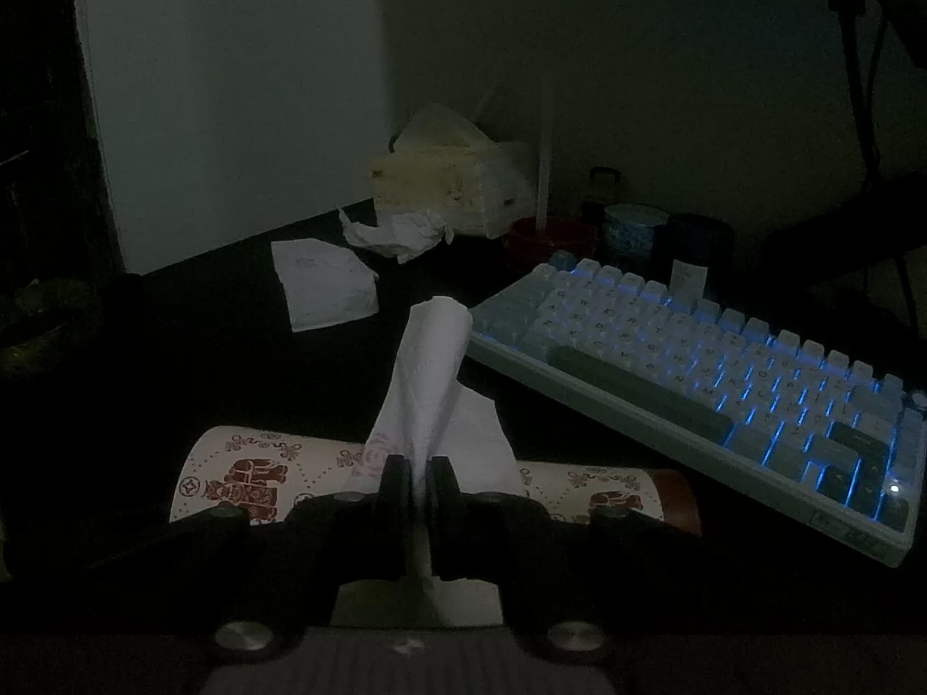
open gripper how much for the white tissue seen at column 327, row 282? [millimeters] -> Something like 71 millimeters.
Find which of the keyboard seen at column 798, row 425 and the white tissue seen at column 327, row 282 lies farther from the camera. -> The white tissue lies farther out.
